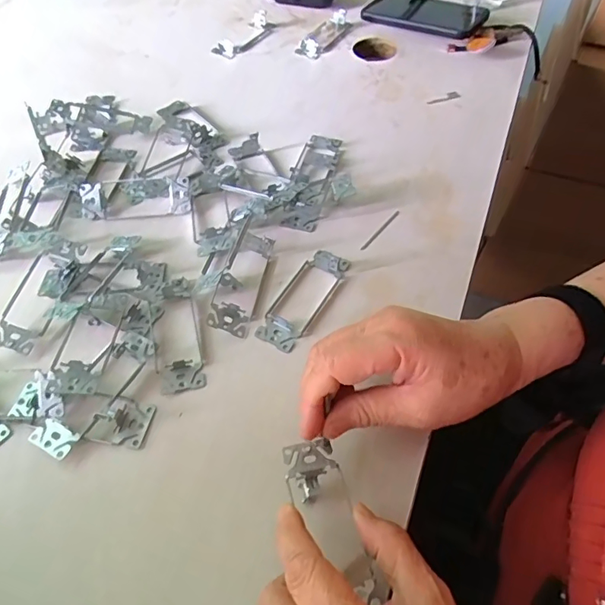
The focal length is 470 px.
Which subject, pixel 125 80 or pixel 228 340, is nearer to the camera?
pixel 228 340

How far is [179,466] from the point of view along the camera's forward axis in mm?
330

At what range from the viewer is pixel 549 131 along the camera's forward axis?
0.77m

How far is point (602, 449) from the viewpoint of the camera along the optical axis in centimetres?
31.7

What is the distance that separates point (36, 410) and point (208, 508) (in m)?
0.15

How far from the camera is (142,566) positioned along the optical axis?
294mm

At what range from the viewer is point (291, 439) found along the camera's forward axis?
13.42 inches

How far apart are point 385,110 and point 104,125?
32.2 cm

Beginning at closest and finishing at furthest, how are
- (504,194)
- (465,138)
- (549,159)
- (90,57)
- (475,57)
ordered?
1. (465,138)
2. (475,57)
3. (90,57)
4. (549,159)
5. (504,194)

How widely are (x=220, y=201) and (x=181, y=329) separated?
144mm

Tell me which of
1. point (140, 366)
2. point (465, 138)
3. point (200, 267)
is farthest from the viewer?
point (465, 138)

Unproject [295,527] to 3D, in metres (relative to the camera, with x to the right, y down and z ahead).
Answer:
(-0.004, 0.126, 0.264)

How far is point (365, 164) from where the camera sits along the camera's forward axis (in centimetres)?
49.9

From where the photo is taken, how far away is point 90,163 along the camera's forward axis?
0.51 m

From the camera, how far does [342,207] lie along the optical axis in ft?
1.51

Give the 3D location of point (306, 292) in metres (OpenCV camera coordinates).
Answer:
(0.004, -0.008, 0.412)

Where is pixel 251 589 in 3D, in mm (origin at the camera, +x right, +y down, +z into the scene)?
(-31, 176, 291)

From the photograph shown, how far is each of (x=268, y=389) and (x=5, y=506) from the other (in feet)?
0.62

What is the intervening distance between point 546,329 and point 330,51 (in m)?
0.49

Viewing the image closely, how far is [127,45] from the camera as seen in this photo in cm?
62.4

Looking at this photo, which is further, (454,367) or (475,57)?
(475,57)

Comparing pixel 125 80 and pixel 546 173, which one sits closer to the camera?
pixel 125 80

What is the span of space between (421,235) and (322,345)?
0.19 meters
